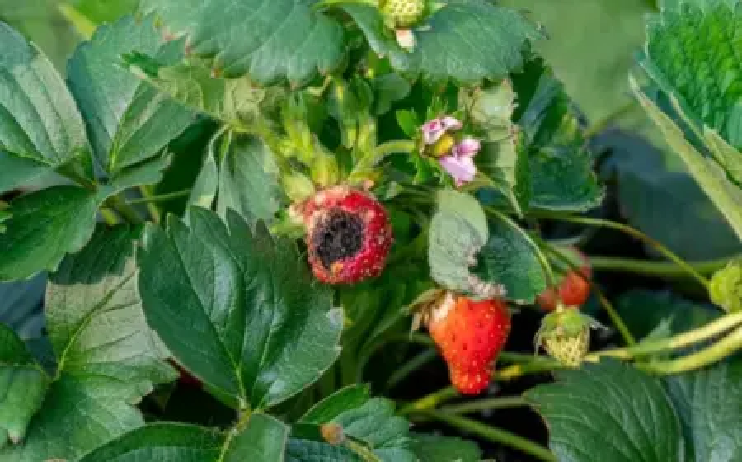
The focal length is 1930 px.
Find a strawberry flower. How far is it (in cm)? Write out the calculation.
Location: (452, 149)
Edge pixels: (432, 121), (472, 180)
Size in the image = √((472 − 432)² + (180 − 121)²) = 71 px
True size ≈ 2.4 cm
Distance = focal length × true size / size in the image = 1930 × 2.4 / 71 = 65.2 cm
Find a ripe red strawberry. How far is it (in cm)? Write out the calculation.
Location: (469, 339)
Edge pixels: (464, 297), (475, 393)
Size in the image = √((475 − 464)² + (393 − 297)²) = 97 px
True size ≈ 3.4 cm
Distance = focal length × true size / size in the image = 1930 × 3.4 / 97 = 67.6 cm
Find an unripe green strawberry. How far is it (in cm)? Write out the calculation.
Location: (566, 337)
Edge pixels: (556, 311), (576, 367)
Size in the image = √((576 − 556)² + (367 − 311)²) = 59 px
True size ≈ 2.2 cm
Distance = focal length × true size / size in the image = 1930 × 2.2 / 59 = 72.0 cm
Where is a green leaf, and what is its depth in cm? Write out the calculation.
Location: (238, 307)
Edge pixels: (147, 230), (319, 377)
Size in the image = √((319 − 147)² + (377 − 230)²) = 226 px
True size ≈ 7.4 cm
Distance = focal length × true size / size in the image = 1930 × 7.4 / 226 = 63.2 cm
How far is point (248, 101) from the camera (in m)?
0.653
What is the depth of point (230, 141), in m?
0.674
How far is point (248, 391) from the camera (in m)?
0.637
